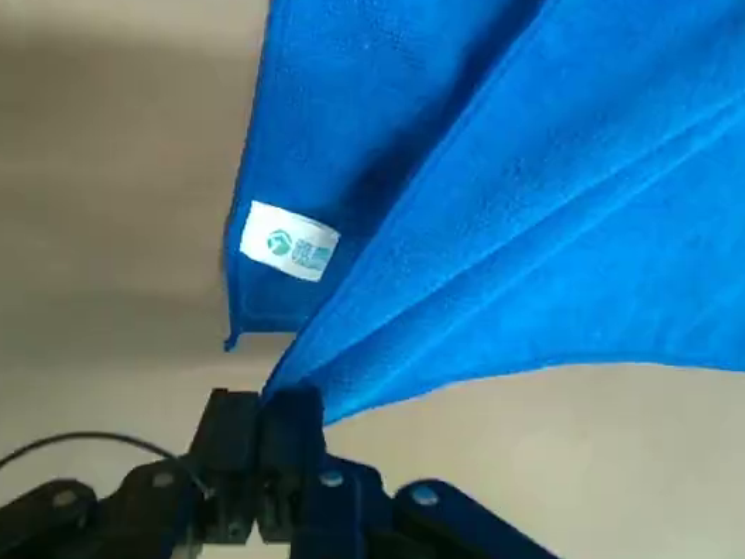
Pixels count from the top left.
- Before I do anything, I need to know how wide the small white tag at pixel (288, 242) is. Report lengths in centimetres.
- about 2 cm
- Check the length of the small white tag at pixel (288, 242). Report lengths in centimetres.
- about 3 cm
